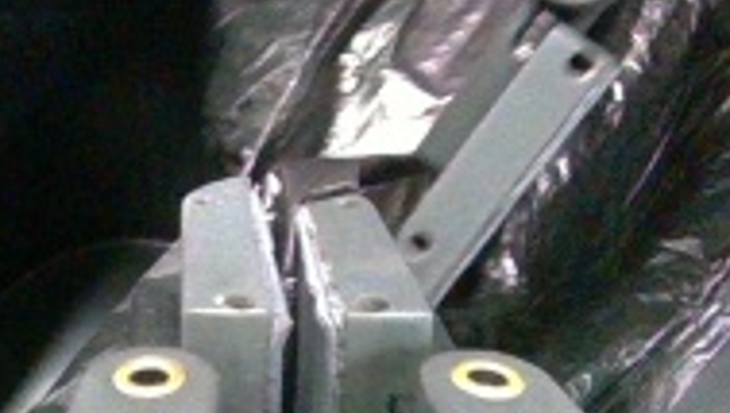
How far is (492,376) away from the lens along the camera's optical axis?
3.21 inches

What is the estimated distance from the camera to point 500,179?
132 millimetres

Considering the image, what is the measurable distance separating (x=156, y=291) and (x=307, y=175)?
0.042 m

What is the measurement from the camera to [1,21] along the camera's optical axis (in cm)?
27.8

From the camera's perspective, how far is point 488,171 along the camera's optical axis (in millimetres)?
131

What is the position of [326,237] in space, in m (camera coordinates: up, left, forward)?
(-0.004, 0.005, 0.104)

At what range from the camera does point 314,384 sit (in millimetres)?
93

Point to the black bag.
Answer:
[635,191]

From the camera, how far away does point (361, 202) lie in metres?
0.122

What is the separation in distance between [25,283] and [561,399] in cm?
35.3

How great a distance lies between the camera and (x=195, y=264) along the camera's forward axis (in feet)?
0.317

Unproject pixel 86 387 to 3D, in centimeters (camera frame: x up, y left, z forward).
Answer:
(-1.7, 2.5, 7.3)

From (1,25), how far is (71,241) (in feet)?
0.442

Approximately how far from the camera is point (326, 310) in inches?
3.54
